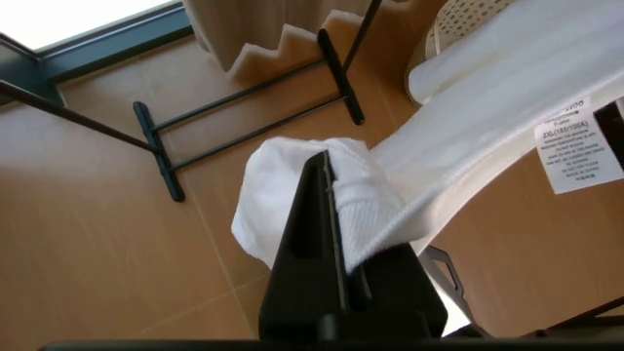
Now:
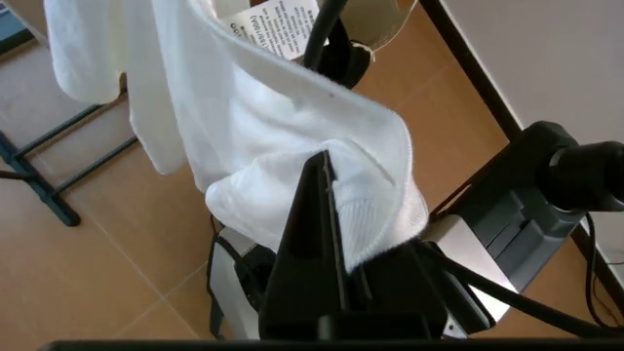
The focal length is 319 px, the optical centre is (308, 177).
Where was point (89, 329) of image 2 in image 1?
[166, 297]
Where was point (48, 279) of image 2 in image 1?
[147, 242]
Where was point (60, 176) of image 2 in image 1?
[179, 156]
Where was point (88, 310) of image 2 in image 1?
[169, 280]
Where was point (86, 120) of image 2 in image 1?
[212, 111]
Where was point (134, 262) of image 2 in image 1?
[217, 249]
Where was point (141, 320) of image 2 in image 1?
[209, 304]
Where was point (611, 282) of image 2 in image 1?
out of view
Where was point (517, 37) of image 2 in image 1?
out of view
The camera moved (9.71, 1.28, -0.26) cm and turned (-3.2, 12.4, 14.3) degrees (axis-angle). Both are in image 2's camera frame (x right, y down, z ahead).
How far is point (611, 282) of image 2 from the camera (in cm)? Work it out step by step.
Same point in image 1: out of view, so can't triangulate
Depth by eye ≈ 168.6 cm
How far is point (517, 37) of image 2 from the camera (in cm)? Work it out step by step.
Same point in image 1: out of view, so can't triangulate
Depth by eye ≈ 127.2 cm
